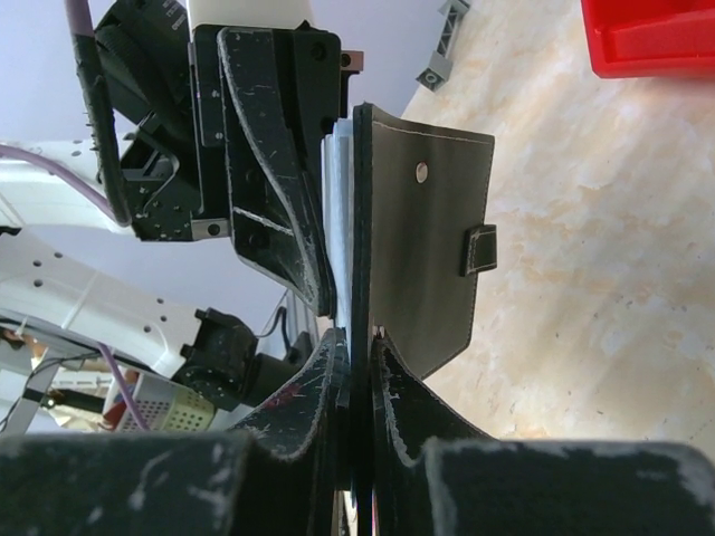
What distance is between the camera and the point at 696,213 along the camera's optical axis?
0.729ft

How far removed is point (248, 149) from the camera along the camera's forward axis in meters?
0.218

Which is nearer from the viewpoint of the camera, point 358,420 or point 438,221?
point 358,420

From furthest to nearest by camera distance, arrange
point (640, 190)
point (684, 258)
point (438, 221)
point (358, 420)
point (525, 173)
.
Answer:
point (525, 173)
point (640, 190)
point (684, 258)
point (438, 221)
point (358, 420)

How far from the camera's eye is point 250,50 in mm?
198

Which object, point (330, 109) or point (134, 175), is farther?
point (134, 175)

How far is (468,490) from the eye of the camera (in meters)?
0.031

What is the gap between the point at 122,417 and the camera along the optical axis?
0.908m

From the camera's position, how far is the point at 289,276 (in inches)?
8.12

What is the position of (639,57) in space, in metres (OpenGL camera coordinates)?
(0.153, 0.114, -0.254)

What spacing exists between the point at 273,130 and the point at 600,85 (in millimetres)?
250

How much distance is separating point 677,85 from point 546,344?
0.539ft

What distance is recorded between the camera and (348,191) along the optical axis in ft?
0.371

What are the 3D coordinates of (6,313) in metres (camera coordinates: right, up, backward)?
(-0.335, -0.043, -0.468)

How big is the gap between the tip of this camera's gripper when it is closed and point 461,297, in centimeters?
7.0

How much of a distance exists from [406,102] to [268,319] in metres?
0.445

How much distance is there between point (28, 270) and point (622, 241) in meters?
0.475

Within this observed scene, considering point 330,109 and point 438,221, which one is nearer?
point 438,221

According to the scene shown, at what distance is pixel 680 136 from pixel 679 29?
5.5 centimetres

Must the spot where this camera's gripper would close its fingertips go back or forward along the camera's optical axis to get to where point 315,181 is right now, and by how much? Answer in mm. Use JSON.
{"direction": "forward", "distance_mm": 47}

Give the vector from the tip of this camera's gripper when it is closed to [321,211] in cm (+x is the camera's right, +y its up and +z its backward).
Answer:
(-1.5, 4.3, -3.9)

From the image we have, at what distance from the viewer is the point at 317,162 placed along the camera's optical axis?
19.9 cm

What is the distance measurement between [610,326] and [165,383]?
0.829 metres

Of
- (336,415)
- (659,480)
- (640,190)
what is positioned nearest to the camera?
(659,480)

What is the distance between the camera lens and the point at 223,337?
20.64 inches

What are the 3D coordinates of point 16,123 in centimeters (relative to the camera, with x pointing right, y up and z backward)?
(-47.5, 20.2, -68.5)

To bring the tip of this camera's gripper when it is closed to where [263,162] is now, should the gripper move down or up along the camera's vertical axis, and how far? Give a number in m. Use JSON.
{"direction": "up", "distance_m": 0.063}
